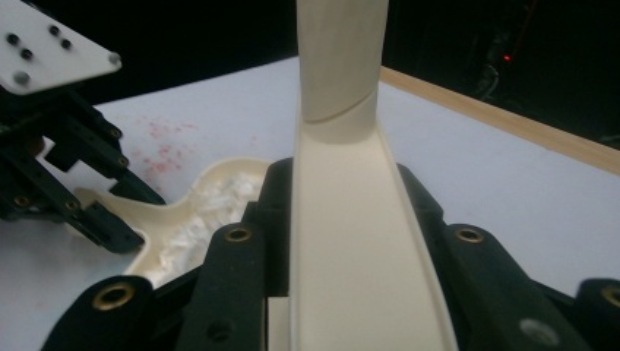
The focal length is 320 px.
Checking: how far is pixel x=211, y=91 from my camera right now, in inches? ~17.2 in
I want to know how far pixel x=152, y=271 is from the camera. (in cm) ~20.5 cm
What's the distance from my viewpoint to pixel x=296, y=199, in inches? ~3.3 in
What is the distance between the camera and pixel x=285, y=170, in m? ~0.099 m
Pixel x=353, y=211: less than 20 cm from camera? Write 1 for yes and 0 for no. 1
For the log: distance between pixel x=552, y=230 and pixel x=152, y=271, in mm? ~287 mm
